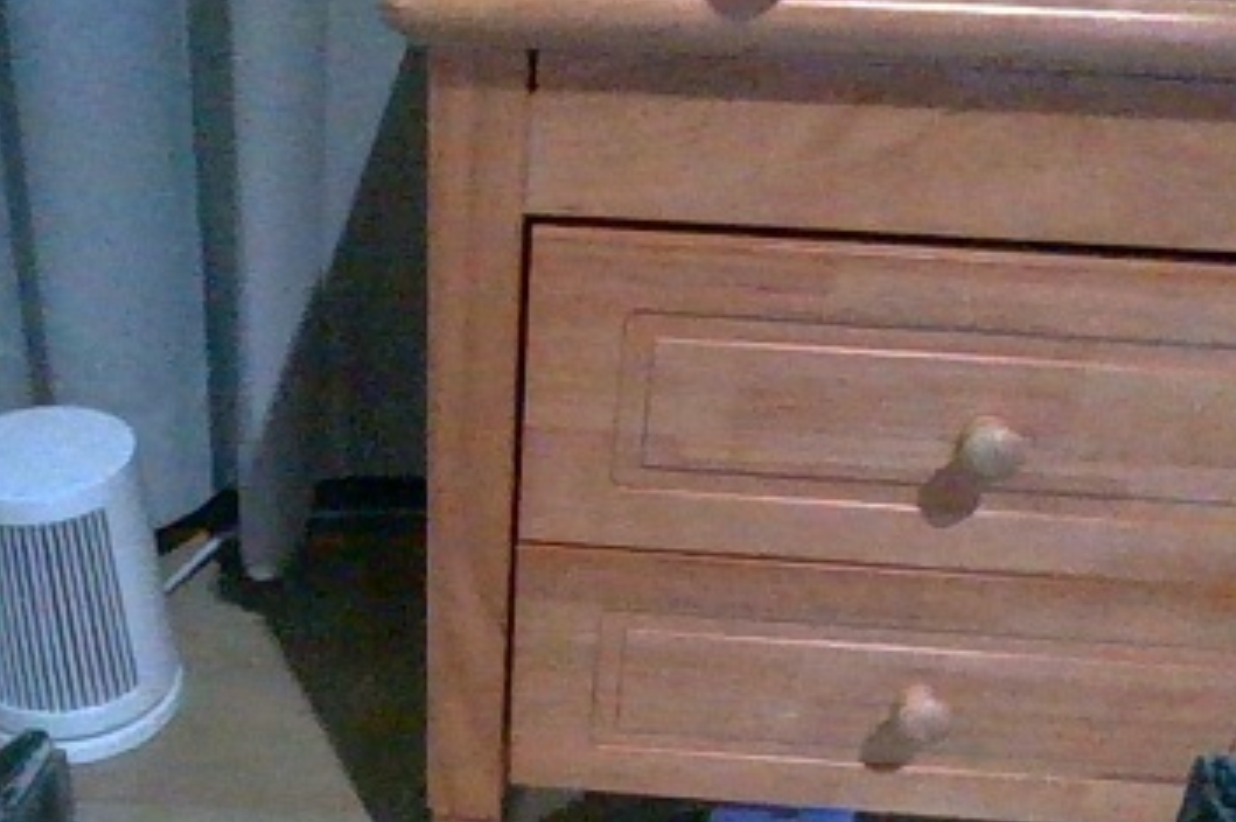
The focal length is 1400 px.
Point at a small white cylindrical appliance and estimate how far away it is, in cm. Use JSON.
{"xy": [68, 638], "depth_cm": 83.4}
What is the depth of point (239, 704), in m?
0.928
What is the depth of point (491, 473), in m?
0.594
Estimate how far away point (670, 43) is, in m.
0.490
